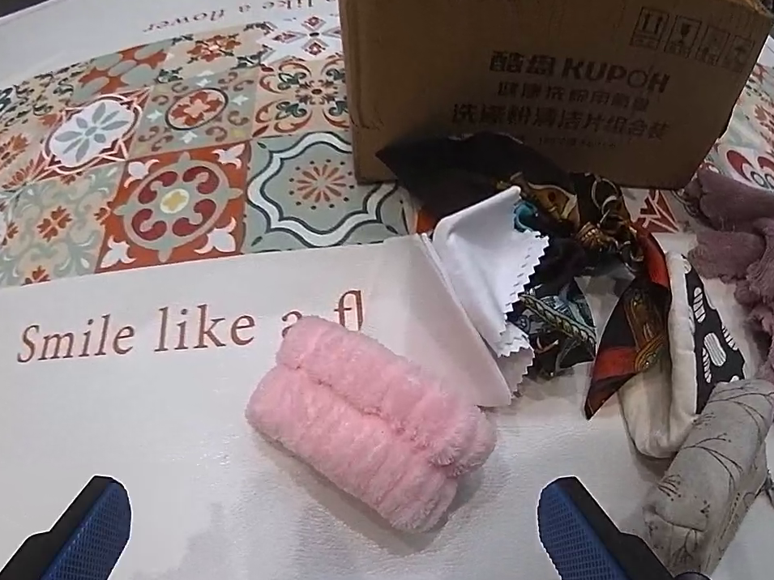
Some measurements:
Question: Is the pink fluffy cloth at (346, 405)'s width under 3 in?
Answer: yes

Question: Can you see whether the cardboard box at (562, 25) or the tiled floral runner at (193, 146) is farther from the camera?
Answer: My answer is the tiled floral runner.

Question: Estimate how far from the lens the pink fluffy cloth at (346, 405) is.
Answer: 18.9 cm from the camera.

